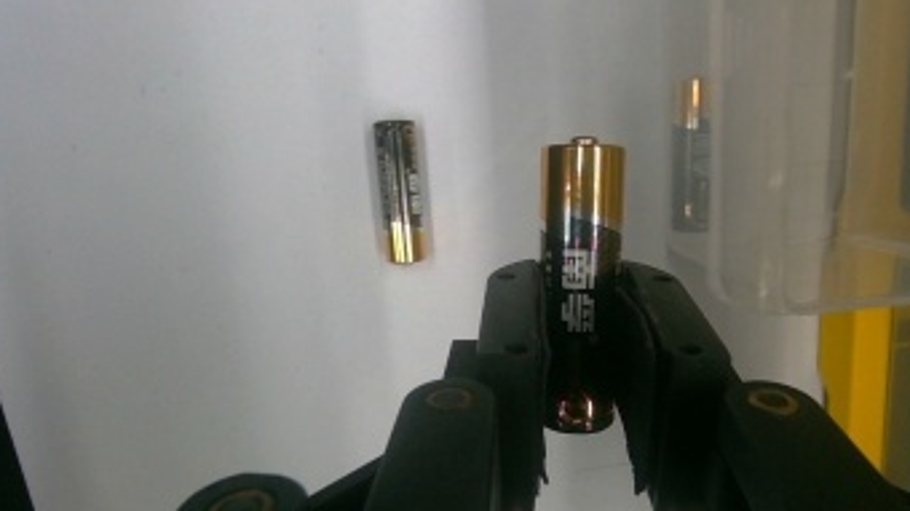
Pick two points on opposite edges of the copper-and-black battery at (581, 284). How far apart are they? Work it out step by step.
Actual size ≈ 1.2 cm
Opposite edges: (544, 284), (614, 284)
Apparent size = 614 - 544 = 70 px
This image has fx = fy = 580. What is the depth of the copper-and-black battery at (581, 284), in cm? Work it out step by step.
Depth = focal length * actual size / apparent size = 580 * 1.2 / 70 = 9.9 cm
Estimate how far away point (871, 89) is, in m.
0.213
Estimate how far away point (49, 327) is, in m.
0.206
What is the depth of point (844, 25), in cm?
22.0
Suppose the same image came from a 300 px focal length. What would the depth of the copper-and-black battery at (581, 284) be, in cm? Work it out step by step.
Depth = focal length * actual size / apparent size = 300 * 1.2 / 70 = 5.1 cm
